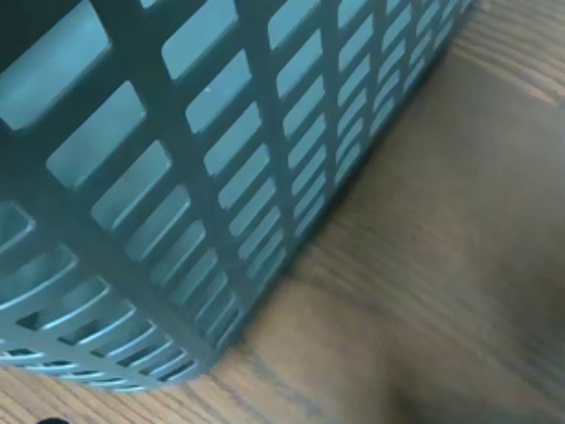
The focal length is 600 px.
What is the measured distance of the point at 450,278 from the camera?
327 mm

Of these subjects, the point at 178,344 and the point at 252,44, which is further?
the point at 178,344

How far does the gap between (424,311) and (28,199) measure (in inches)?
9.25

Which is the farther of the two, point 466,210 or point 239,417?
point 466,210

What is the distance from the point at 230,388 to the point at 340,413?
0.06m

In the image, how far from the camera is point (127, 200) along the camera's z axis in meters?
0.17

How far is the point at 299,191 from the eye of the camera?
0.27m

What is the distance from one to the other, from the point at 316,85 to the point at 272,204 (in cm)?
5.4

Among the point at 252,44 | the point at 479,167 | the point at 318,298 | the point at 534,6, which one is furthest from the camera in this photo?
the point at 534,6

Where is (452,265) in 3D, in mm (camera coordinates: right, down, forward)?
(97, 30, 330)

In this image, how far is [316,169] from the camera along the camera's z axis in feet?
0.90

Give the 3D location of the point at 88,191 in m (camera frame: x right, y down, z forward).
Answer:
(-0.045, -0.005, 0.149)

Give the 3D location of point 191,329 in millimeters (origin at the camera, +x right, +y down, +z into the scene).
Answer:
(-37, 49, 253)

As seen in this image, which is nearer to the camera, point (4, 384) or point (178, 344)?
point (178, 344)

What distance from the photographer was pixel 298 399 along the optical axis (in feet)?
1.01

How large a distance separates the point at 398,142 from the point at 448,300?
0.11 m

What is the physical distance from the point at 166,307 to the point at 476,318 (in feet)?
0.58

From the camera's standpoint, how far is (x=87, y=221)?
15.4 centimetres

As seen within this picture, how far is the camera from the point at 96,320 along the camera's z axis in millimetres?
198

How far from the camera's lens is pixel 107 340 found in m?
0.21

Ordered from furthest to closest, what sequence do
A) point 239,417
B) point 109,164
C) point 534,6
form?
point 534,6
point 239,417
point 109,164

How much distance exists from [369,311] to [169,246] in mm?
162

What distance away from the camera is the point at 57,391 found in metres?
0.33
